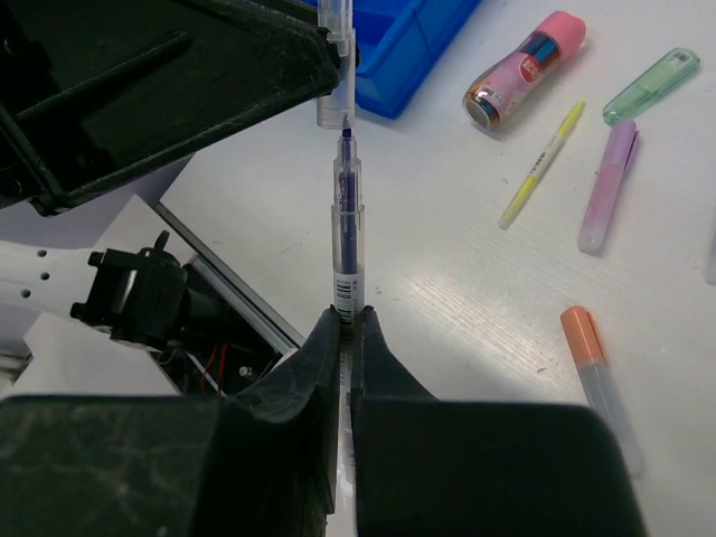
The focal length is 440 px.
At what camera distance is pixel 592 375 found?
0.312 m

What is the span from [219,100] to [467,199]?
0.343 meters

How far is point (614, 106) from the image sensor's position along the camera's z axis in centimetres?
38.6

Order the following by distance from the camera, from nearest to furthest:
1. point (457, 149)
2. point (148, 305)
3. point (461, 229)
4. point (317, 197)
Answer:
point (148, 305) < point (461, 229) < point (457, 149) < point (317, 197)

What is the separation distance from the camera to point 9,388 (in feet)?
2.040

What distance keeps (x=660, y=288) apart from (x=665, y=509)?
151mm

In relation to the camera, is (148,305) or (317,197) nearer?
(148,305)

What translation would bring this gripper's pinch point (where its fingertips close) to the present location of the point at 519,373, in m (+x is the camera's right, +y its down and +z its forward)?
(0.127, 0.067, 0.199)

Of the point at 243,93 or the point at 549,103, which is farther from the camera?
the point at 549,103

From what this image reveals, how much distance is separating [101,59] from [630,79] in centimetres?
43.6

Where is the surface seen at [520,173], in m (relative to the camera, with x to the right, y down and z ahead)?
(0.143, -0.086, 0.410)

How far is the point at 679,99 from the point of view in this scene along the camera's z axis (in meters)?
0.372

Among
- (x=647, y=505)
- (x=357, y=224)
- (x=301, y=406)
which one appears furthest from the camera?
(x=647, y=505)

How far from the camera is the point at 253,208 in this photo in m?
0.548

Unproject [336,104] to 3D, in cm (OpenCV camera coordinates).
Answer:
(-0.8, -4.3, 11.8)

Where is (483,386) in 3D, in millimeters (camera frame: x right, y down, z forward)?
(94, 98, 356)

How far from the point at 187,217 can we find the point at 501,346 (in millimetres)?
448

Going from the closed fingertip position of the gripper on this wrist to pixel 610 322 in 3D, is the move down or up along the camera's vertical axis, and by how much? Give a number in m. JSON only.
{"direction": "down", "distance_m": 0.025}

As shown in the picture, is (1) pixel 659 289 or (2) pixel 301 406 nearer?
(2) pixel 301 406

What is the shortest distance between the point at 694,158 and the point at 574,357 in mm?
191

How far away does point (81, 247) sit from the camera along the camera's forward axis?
2.107ft

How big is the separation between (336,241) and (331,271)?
339mm

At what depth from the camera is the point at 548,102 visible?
42.4 centimetres

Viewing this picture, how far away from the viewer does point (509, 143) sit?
42.6 centimetres

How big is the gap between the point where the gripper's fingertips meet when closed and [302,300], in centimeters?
32.2

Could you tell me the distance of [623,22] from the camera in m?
0.421

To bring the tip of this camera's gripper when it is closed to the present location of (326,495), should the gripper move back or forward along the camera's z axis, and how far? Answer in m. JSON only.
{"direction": "back", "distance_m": 0.070}
